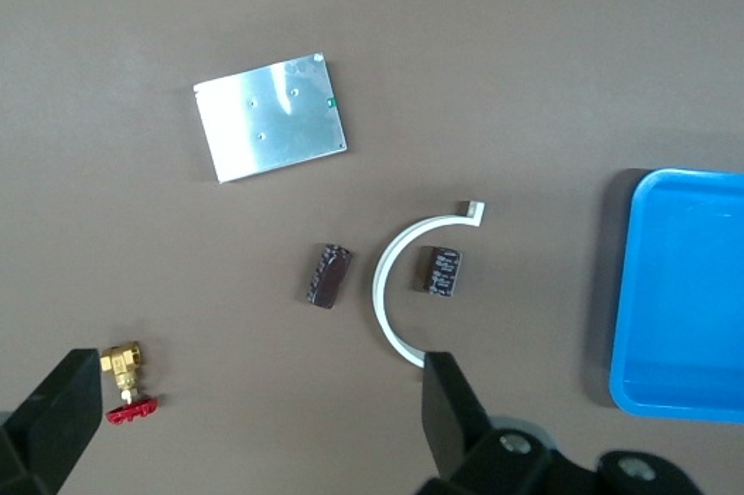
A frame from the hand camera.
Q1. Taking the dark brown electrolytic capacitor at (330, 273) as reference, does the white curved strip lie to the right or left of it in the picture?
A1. right

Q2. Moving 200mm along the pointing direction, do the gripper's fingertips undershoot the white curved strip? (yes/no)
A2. yes

